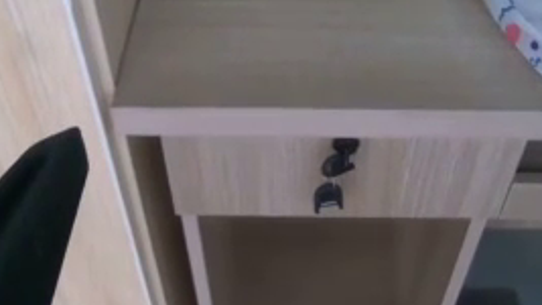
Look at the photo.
camera-to-surface at (333, 251) minus camera-to-surface at (104, 216)? I need it in inches. 19.8 inches
Depth of the surface at (250, 37) from the viewer? I need it in inches. 21.1 inches
Estimate the distance from the camera to the surface at (500, 33). I need it in inches. 21.1 inches
So how far away from us is the surface at (183, 137) in this picture? I need it in inches. 20.3 inches
Less than 10 inches from the camera: is that where the surface at (469, 127) is? Nope
distance from camera to the surface at (130, 90)? I need it in inches. 19.4 inches
